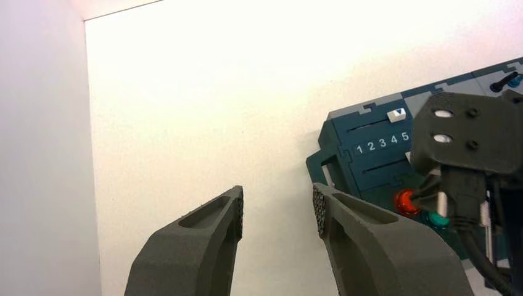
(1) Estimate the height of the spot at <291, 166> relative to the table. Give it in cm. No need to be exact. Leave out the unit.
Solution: 0
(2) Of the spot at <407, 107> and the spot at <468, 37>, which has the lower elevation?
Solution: spot at <468, 37>
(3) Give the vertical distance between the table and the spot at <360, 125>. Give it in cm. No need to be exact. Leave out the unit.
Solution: 9
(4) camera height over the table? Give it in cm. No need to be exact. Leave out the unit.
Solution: 41
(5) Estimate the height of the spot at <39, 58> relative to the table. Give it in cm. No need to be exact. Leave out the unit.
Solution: 10
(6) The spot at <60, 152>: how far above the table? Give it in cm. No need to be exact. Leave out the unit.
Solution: 7
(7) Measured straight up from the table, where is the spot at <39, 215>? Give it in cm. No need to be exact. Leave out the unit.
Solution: 10
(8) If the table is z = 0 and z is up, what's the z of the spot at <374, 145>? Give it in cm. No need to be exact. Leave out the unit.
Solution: 9
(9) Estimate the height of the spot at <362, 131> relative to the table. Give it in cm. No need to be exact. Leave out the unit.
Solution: 9
